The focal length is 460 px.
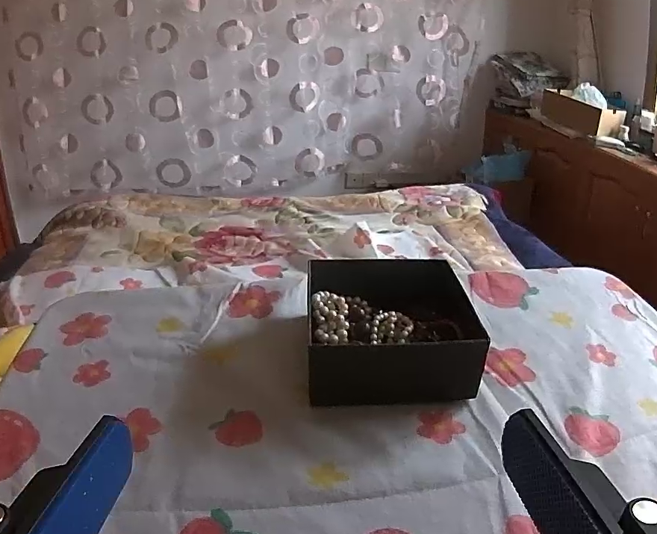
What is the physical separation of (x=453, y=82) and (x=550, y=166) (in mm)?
657

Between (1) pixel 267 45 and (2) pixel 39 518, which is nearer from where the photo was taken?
(2) pixel 39 518

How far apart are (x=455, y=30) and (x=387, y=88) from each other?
0.472 m

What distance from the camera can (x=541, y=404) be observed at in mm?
323

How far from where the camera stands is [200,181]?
82.84 inches

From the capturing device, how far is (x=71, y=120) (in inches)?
71.35

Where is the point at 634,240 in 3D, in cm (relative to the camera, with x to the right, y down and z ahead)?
(109.0, -10.5, 137.2)

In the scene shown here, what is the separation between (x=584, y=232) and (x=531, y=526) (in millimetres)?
1701

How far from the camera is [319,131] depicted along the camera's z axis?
2121 millimetres

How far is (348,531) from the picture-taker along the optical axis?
0.231 meters

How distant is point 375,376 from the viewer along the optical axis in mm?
310

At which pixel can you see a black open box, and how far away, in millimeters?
[398,363], 305 millimeters

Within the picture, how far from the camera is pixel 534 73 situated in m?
1.955

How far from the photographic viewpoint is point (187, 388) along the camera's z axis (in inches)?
13.24

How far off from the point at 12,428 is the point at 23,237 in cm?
216.6

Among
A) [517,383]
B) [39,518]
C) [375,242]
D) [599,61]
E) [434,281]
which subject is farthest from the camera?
[599,61]

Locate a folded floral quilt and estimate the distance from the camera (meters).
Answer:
[260, 228], 1.300 meters

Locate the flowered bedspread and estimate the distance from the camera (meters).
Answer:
(319,497), 0.253 meters

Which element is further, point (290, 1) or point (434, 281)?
point (290, 1)

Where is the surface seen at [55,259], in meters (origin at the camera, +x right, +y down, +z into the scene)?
(-0.690, -0.026, 1.019)
